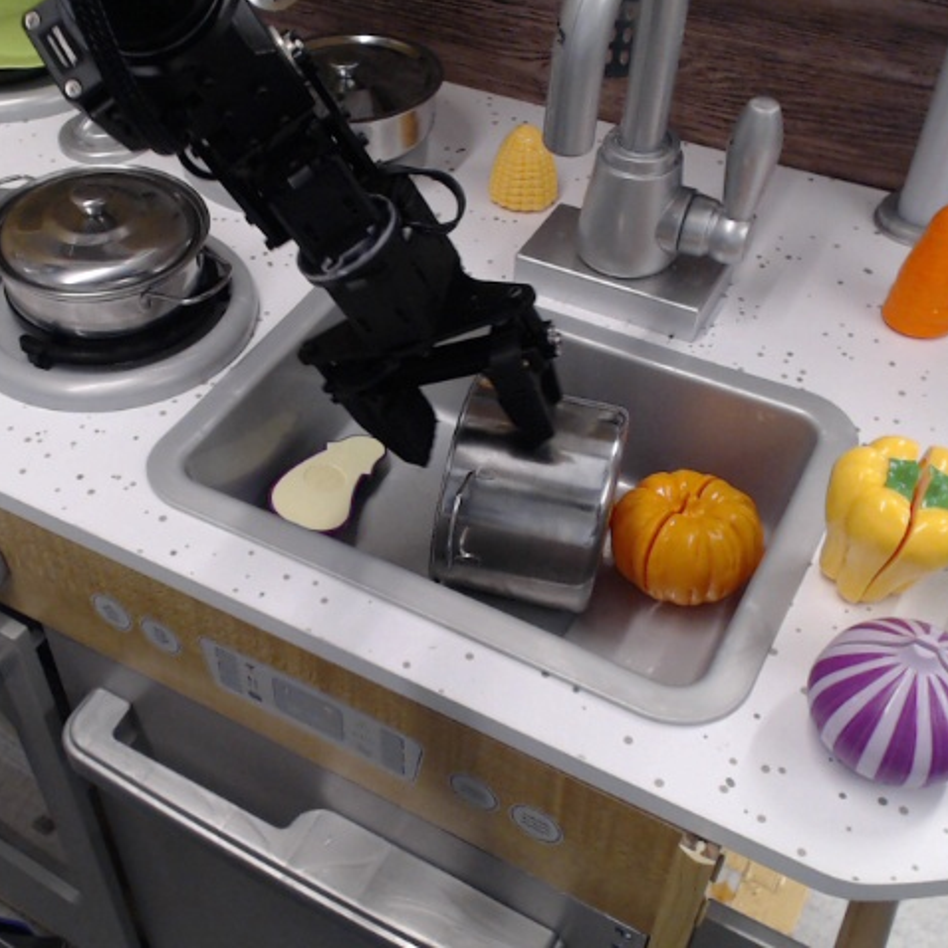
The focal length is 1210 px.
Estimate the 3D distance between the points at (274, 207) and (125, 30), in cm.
10.3
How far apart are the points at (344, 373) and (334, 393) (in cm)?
0.9
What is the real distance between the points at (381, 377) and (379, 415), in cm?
1.5
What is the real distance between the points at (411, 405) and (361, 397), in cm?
3.4
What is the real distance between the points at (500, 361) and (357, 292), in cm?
5.7
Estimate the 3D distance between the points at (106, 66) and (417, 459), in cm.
22.5
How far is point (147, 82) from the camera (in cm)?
31.7
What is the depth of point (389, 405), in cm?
48.1
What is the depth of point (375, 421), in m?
0.48
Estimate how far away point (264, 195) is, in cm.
39.3
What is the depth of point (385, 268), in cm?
41.4
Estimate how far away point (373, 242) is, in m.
0.41
